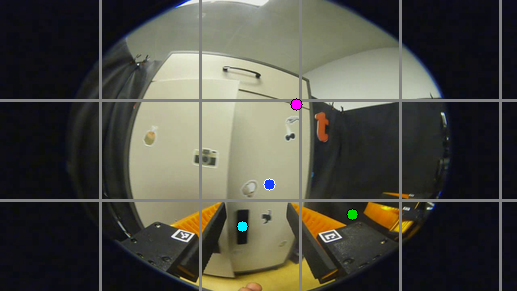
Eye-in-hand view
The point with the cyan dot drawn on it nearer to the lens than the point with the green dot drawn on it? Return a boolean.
True

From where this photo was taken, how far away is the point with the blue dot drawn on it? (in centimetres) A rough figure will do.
Approx. 31 centimetres

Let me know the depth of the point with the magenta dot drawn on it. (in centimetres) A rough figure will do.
Approx. 39 centimetres

